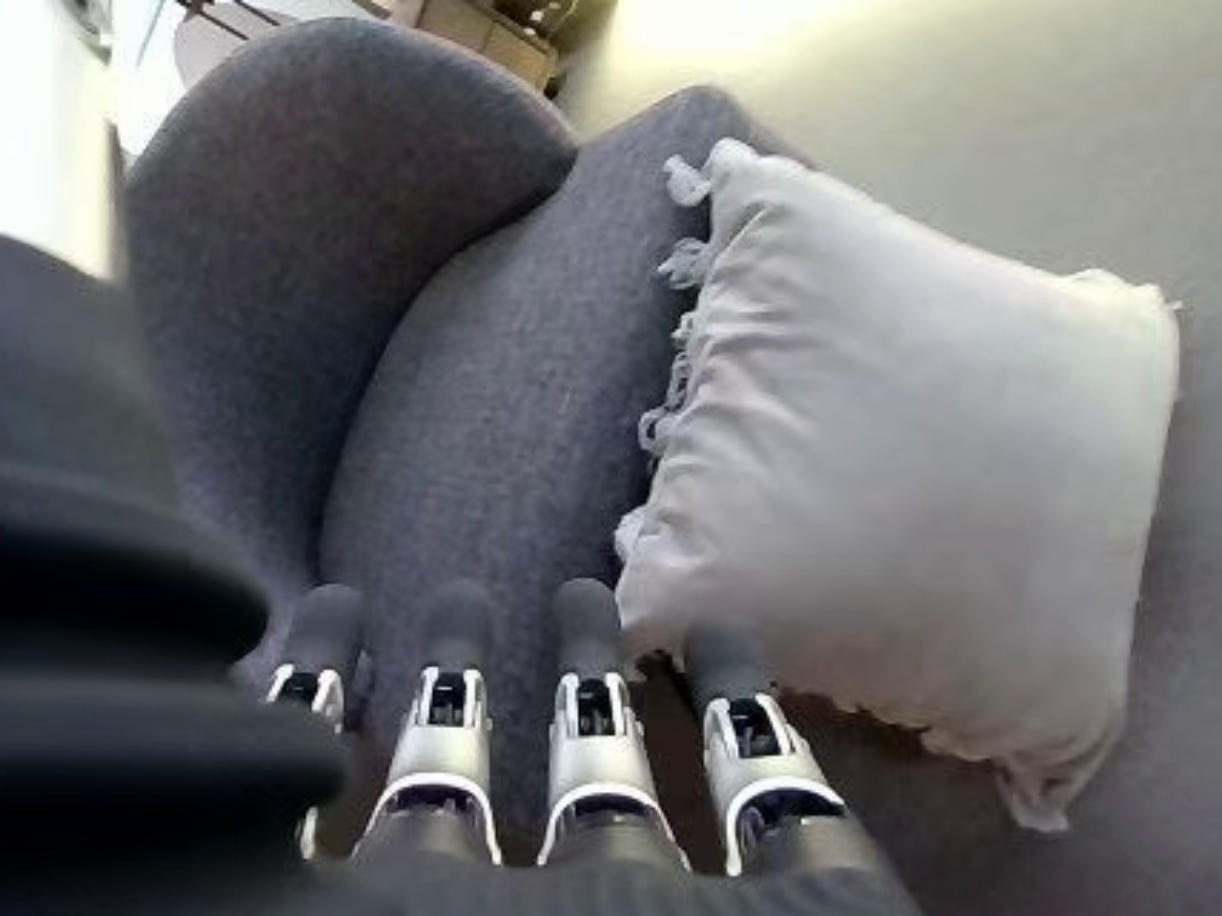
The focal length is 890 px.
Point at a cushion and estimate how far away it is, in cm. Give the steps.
Pixel: (914, 436)
Edge pixels: (677, 412), (1136, 572)
Size in pixels = sqrt((1136 - 677)^2 + (572 - 412)^2) = 486 px
Actual size ≈ 33.6 cm
Distance = focal length * actual size / size in pixels = 890 * 33.6 / 486 = 61.5 cm
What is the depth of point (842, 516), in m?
0.595
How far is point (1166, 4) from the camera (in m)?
0.895
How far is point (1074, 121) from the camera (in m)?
0.931
